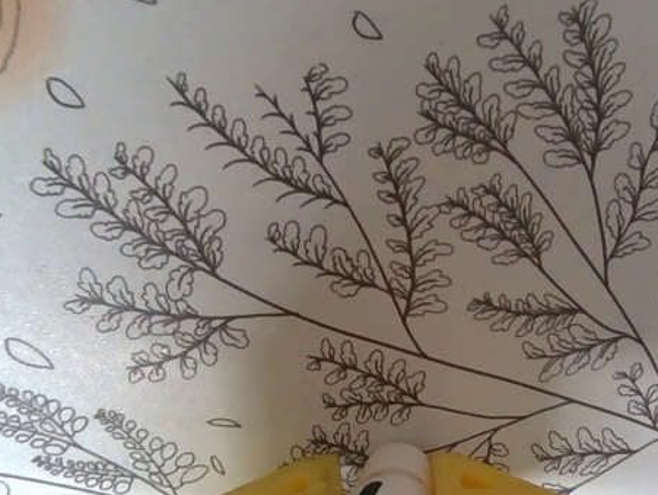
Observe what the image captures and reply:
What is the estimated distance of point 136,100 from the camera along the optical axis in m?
0.073

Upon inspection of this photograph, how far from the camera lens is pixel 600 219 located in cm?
8.0

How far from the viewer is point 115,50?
7.1 centimetres

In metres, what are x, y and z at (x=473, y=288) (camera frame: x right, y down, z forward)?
(0.021, 0.006, 0.083)

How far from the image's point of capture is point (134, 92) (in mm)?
73

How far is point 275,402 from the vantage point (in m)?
0.087

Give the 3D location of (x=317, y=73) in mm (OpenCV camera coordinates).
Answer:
(-1, -22, 73)

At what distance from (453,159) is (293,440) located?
0.050 m

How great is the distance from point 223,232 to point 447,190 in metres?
0.031

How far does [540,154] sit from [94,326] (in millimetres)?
67

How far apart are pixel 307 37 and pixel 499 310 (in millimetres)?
47

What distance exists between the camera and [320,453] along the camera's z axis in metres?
0.091

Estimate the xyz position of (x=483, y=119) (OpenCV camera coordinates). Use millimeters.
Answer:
(21, -17, 75)

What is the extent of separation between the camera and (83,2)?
69mm

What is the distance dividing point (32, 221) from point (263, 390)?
39mm

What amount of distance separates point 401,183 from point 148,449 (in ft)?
0.184

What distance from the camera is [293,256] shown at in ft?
0.263

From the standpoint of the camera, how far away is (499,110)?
0.245 ft
